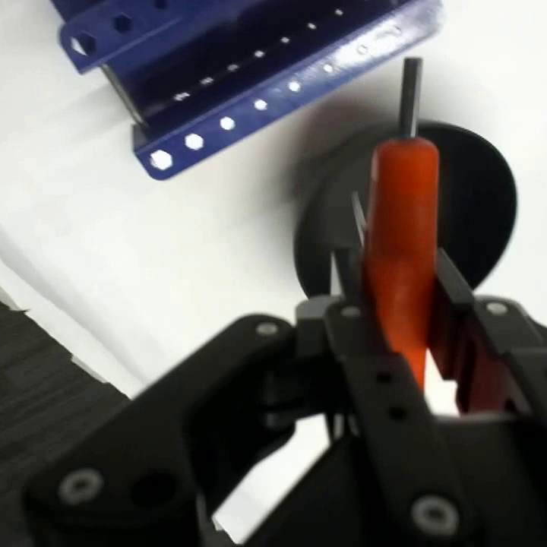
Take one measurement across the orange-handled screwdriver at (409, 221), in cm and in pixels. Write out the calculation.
Real size ≈ 1.8 cm
Edges: (369, 219), (437, 224)
Apparent size = √((437 - 369)² + (224 - 219)²) = 68 px
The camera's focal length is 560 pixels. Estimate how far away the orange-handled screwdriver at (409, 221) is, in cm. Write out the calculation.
Depth = focal length × real size / apparent size = 560 × 1.8 / 68 = 14.8 cm
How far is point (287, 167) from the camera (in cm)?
36.5
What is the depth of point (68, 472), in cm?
7.9
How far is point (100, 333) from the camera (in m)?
0.392
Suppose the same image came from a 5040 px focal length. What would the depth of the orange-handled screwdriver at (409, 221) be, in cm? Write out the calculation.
Depth = focal length × real size / apparent size = 5040 × 1.8 / 68 = 133.4 cm
